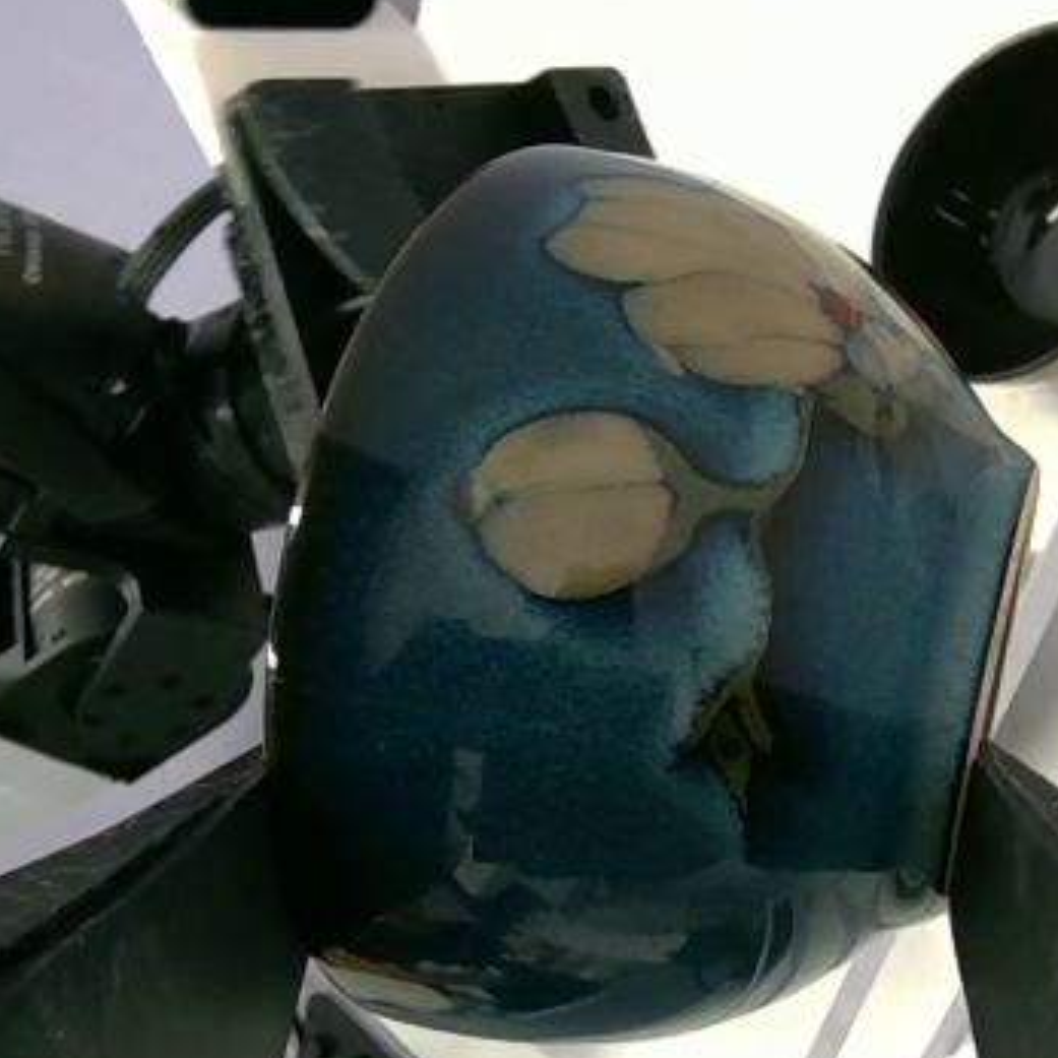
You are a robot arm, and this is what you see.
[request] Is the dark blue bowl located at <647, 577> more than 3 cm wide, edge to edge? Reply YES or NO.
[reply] YES
